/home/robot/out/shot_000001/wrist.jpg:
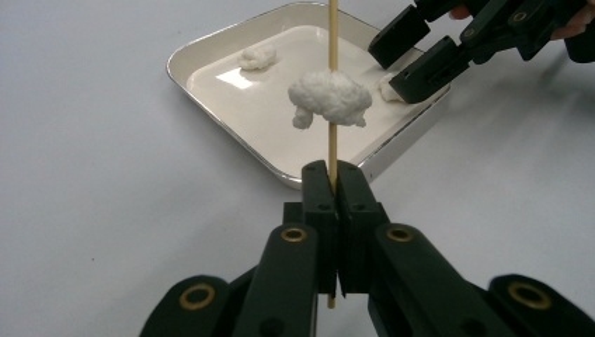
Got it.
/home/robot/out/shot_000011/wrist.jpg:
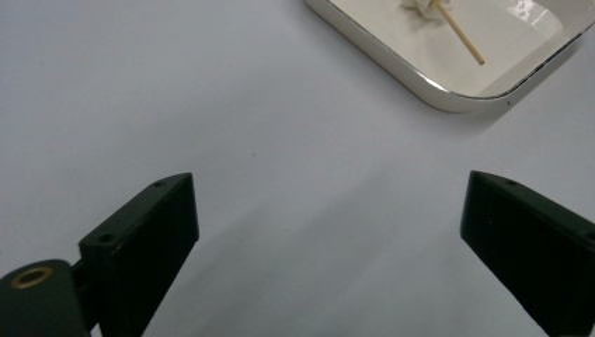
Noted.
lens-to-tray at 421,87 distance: 6.0 inches
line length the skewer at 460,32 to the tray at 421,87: 2.6 inches
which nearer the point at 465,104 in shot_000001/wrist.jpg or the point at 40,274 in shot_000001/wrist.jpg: the point at 40,274 in shot_000001/wrist.jpg
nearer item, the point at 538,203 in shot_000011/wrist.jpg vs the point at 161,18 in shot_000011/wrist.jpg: the point at 538,203 in shot_000011/wrist.jpg
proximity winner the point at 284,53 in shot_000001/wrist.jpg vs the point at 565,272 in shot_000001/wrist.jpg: the point at 565,272 in shot_000001/wrist.jpg
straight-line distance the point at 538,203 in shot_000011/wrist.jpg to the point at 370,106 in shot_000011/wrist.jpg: 3.9 inches
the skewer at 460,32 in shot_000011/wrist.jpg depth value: 7.3 inches
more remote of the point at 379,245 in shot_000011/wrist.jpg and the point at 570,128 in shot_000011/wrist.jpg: the point at 570,128 in shot_000011/wrist.jpg
